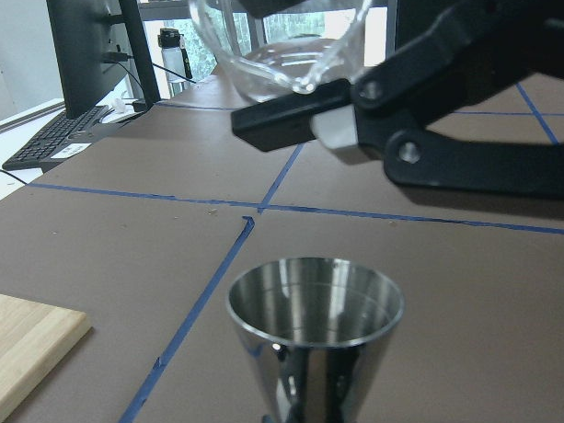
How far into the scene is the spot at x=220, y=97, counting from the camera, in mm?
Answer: 1042 millimeters
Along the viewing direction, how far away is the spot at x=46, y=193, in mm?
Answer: 644 millimeters
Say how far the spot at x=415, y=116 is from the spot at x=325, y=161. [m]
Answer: 0.562 meters
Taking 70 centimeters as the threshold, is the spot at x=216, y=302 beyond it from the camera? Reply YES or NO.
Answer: NO
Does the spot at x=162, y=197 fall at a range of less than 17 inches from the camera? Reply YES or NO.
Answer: NO
